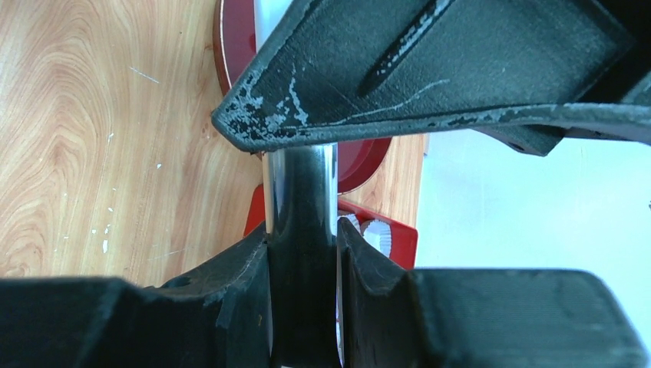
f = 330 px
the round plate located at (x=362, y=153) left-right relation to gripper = right
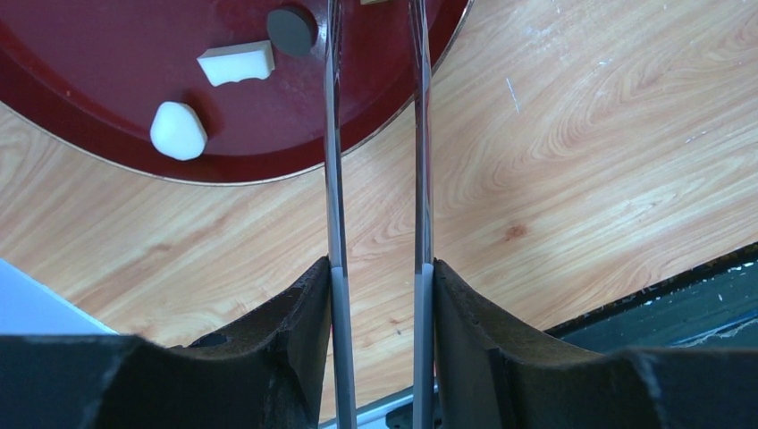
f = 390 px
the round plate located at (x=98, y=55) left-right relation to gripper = left
